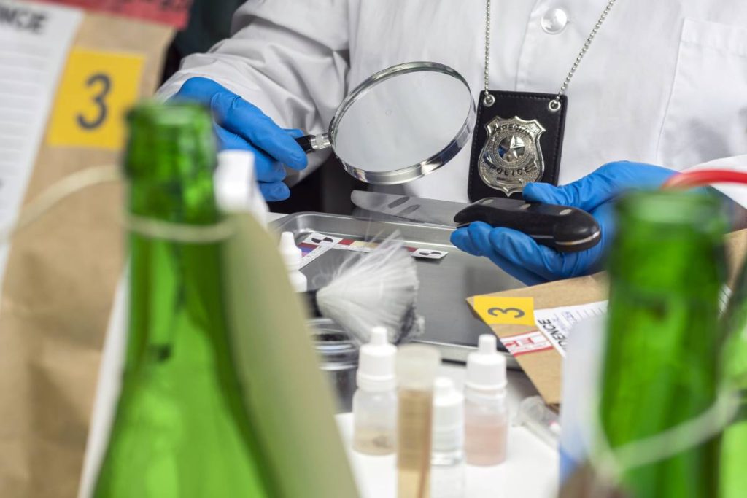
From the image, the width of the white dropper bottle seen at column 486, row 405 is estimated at 0.8 inches.
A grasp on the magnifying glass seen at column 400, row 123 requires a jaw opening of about 3.3 inches.
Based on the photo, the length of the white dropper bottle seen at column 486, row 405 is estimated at 2.6 inches.
